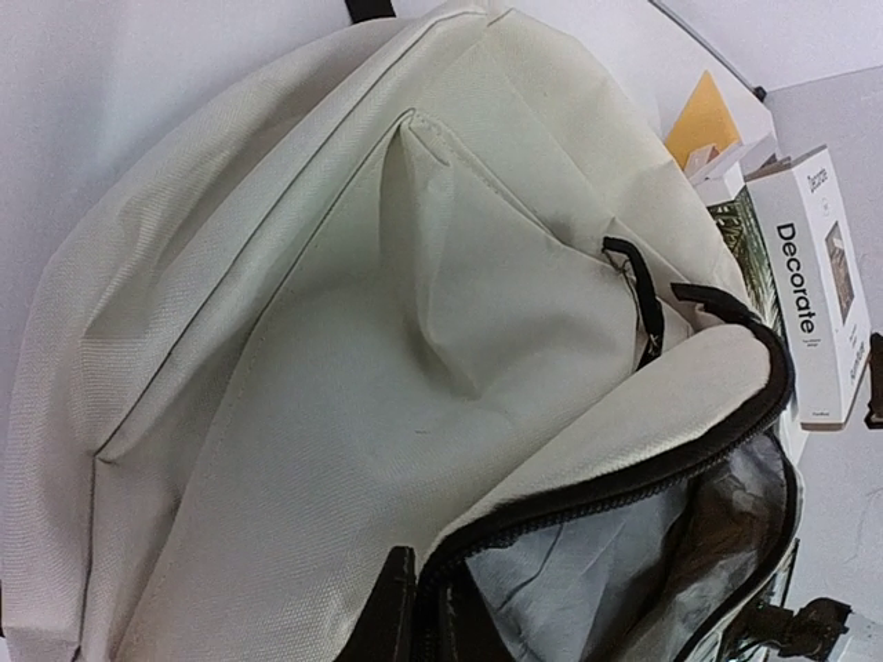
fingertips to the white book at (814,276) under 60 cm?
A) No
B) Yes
B
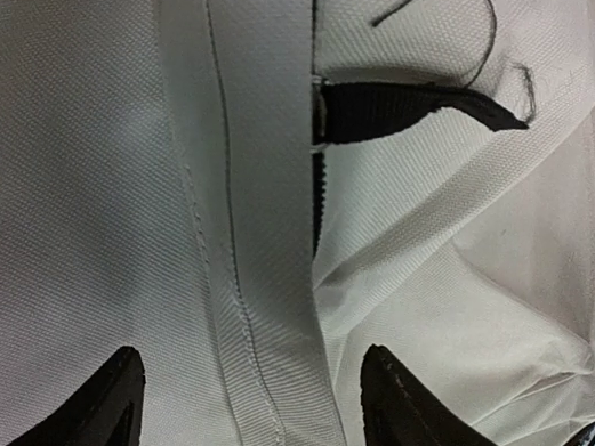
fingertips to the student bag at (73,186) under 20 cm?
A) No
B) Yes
B
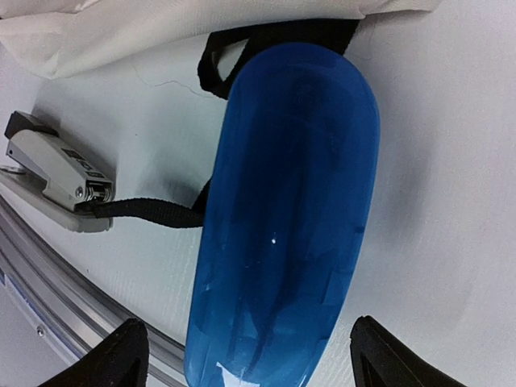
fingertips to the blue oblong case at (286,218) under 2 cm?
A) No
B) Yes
A
